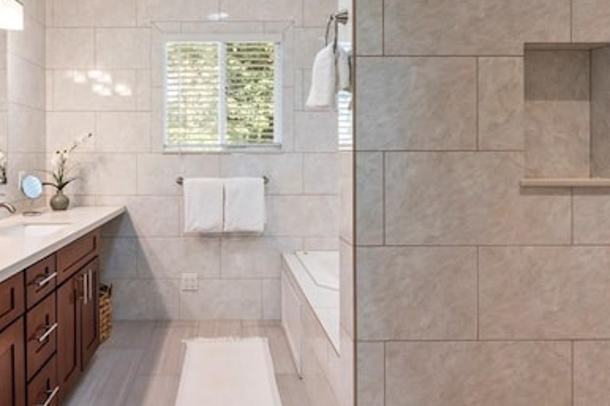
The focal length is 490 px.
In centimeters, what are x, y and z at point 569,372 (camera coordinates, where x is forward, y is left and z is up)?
(167, -78, -49)

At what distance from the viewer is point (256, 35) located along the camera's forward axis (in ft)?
10.8

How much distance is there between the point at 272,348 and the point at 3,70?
2.30 meters

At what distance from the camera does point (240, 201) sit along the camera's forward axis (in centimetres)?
327

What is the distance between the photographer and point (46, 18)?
10.0ft

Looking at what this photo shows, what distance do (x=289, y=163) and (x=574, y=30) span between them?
2.11 m

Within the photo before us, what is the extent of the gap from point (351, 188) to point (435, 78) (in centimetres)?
41

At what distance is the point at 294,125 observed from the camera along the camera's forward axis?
11.2 ft

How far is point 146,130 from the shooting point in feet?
10.7

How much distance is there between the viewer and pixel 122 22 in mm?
3139

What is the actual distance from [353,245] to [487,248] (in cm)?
40

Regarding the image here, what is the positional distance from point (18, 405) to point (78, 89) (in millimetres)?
2182

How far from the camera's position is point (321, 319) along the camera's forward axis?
2115 mm

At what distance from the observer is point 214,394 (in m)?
2.52

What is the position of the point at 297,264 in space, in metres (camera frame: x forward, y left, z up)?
(3.16, 0.06, -0.38)

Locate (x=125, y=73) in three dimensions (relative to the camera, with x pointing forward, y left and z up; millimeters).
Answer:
(3189, 1259, 909)

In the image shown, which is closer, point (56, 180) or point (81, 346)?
point (81, 346)

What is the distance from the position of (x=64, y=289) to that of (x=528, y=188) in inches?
75.8

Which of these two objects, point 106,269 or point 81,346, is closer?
point 81,346

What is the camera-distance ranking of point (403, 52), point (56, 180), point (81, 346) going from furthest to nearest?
point (56, 180) > point (81, 346) > point (403, 52)

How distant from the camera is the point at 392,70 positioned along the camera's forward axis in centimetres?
148

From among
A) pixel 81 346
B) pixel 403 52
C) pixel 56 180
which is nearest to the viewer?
pixel 403 52

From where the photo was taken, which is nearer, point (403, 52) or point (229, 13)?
point (403, 52)
